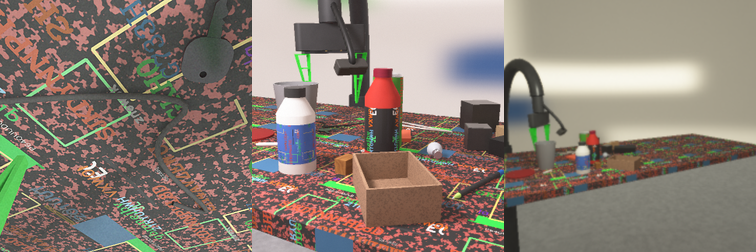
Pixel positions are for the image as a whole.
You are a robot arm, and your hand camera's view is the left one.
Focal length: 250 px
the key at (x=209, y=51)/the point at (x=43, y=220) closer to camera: The key at (x=209, y=51).
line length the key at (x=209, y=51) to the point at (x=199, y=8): 22 millimeters.
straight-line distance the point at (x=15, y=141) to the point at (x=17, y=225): 132 millimeters.
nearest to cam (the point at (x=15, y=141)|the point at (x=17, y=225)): The point at (x=15, y=141).
